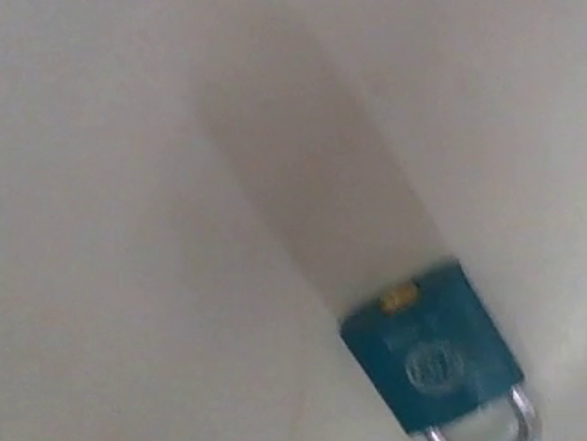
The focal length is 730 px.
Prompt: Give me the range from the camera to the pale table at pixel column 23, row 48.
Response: The depth is 12.3 cm.

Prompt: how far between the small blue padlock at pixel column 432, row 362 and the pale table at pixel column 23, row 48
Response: Around 8.7 cm, point to point.

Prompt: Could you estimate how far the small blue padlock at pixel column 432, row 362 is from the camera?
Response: 12.5 cm or so.

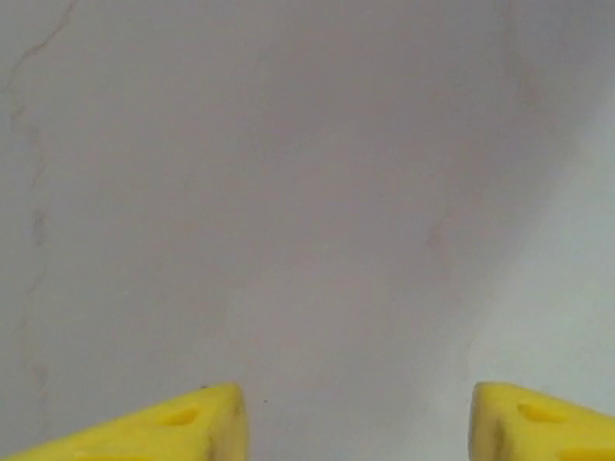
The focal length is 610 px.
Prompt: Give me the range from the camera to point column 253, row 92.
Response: The depth is 30.1 cm.

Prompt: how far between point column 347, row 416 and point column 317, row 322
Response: Around 3.8 cm, point to point.

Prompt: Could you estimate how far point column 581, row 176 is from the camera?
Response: 30.3 cm or so.

